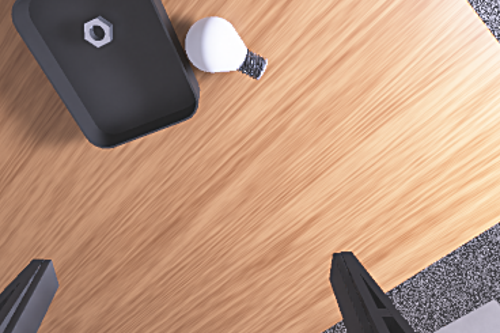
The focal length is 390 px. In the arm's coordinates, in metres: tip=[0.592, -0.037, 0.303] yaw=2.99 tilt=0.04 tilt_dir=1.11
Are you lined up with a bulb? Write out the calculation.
Bulb: at (220, 49)
Spot straight below the gripper: (212, 42)
Offset right in the picture ≈ 0.008 m
Offset up in the picture ≈ -0.007 m
Picture right, in the arm's axes = (cos(yaw), sin(yaw)) = (cos(2.99), sin(2.99)) = (-0.989, 0.151)
Picture up, in the arm's axes = (-sin(yaw), cos(yaw)) = (-0.151, -0.989)
Move = offset right × picture right + offset up × picture up = 0.008 × (-0.989, 0.151) + (-0.007) × (-0.151, -0.989) = (-0.007, 0.008) m
New position = tip + move = (0.592, -0.037) + (-0.007, 0.008) = (0.585, -0.029) m
Length of the move = √((-0.007)² + 0.008²) = 0.011 m
Lined up (within 0.02 m)? 0.011 < 0.02, so yes
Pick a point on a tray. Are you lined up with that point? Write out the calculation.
Tray: at (120, 69)
Spot straight below the gripper: (212, 42)
Offset right in the picture ≈ -0.105 m
Offset up in the picture ≈ -0.039 m
Picture right, in the arm's axes = (cos(yaw), sin(yaw)) = (cos(2.99), sin(2.99)) = (-0.989, 0.151)
Picture up, in the arm's axes = (-sin(yaw), cos(yaw)) = (-0.151, -0.989)
Move = offset right × picture right + offset up × picture up = -0.105 × (-0.989, 0.151) + (-0.039) × (-0.151, -0.989) = (0.110, 0.023) m
New position = tip + move = (0.592, -0.037) + (0.110, 0.023) = (0.702, -0.014) m
Length of the move = √(0.110² + 0.023²) = 0.112 m
Lined up (within 0.02 m)? 0.112 ≥ 0.02, so no
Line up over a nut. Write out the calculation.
Nut: at (93, 36)
Spot straight below the gripper: (212, 42)
Offset right in the picture ≈ -0.126 m
Offset up in the picture ≈ 0.000 m
Picture right, in the arm's axes = (cos(yaw), sin(yaw)) = (cos(2.99), sin(2.99)) = (-0.989, 0.151)
Picture up, in the arm's axes = (-sin(yaw), cos(yaw)) = (-0.151, -0.989)
Move = offset right × picture right + offset up × picture up = -0.126 × (-0.989, 0.151) + 0.000 × (-0.151, -0.989) = (0.125, -0.019) m
New position = tip + move = (0.592, -0.037) + (0.125, -0.019) = (0.717, -0.056) m
Length of the move = √(0.125² + (-0.019)²) = 0.126 m
Lined up before the move (within 0.02 m)? 0.126 ≥ 0.02, so no
